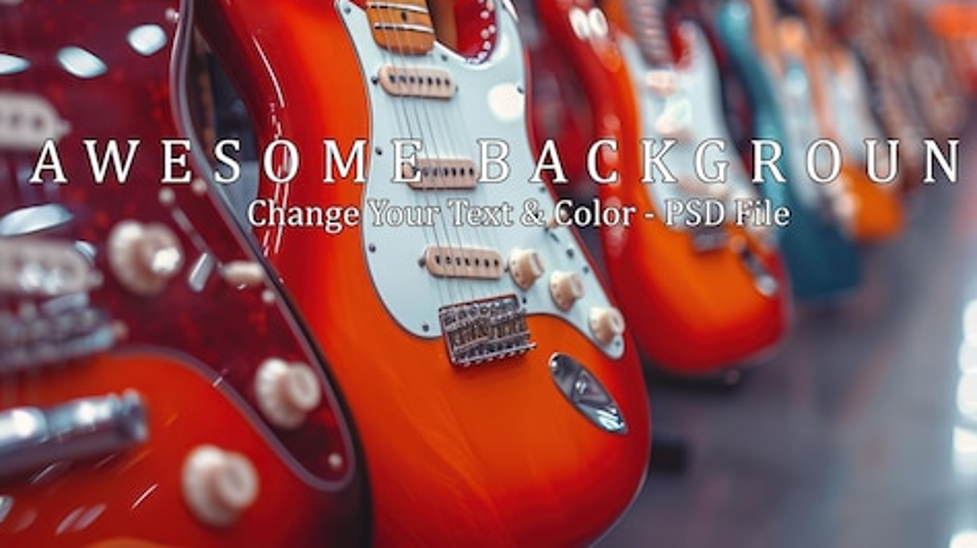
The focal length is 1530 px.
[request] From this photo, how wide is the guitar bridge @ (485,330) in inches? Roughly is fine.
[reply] 2
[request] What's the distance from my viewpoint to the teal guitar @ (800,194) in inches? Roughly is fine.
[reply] 76
